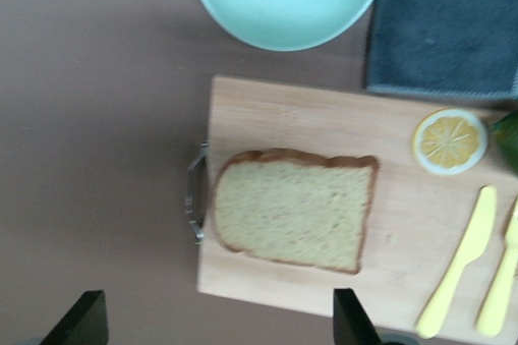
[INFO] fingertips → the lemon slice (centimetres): 25.3
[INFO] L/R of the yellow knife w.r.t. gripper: right
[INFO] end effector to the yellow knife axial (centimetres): 19.6
